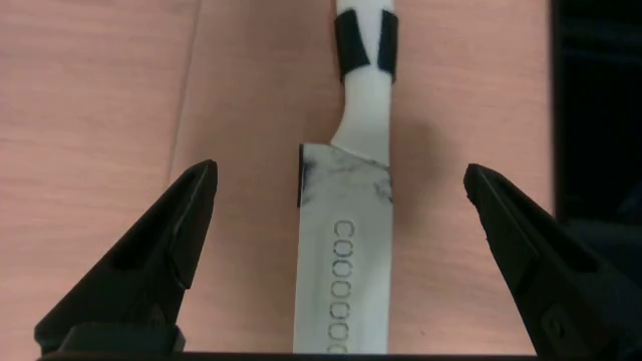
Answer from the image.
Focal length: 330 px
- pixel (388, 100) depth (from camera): 0.176 meters
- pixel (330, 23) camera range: 0.198 meters
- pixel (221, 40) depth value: 0.192 meters
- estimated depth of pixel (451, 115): 0.188 meters
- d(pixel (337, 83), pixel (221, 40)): 0.073 meters
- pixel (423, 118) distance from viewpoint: 0.187 meters
